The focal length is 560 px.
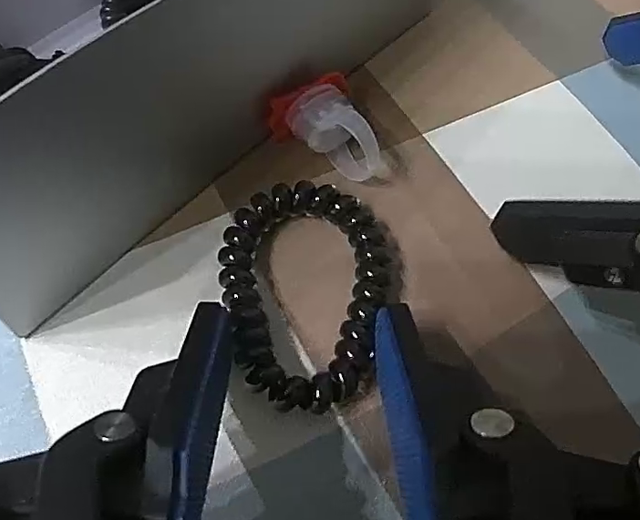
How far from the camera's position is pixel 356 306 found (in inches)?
5.19

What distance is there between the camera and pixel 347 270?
0.469 ft

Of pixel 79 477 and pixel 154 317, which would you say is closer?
pixel 79 477

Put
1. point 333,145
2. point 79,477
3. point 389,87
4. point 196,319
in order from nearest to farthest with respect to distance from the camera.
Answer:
point 79,477
point 196,319
point 333,145
point 389,87

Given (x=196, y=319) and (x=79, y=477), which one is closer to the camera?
(x=79, y=477)

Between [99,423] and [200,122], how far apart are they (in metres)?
0.078

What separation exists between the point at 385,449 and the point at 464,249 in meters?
0.058

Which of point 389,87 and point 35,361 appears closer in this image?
point 35,361

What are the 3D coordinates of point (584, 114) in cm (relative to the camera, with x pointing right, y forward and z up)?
(9.3, 17.6, 4.8)

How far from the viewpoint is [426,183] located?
0.158m

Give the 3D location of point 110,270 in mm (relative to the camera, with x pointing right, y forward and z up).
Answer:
(-53, 137, -4)

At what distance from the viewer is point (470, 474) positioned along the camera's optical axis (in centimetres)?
7.6

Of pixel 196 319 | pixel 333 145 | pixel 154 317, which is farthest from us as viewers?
pixel 333 145

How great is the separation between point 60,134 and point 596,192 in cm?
15.0

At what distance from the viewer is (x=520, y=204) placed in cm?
13.1

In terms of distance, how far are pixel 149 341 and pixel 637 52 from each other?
7.29 inches

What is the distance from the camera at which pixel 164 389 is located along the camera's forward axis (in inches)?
3.62

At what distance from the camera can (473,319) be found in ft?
0.454

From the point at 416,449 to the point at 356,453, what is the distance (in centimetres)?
4.3

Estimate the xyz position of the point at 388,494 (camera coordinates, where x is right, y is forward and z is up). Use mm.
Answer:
(15, 117, -52)

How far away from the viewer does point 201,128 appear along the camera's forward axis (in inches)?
5.21

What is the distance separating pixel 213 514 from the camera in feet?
0.368

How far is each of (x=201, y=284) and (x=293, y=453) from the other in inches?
1.87
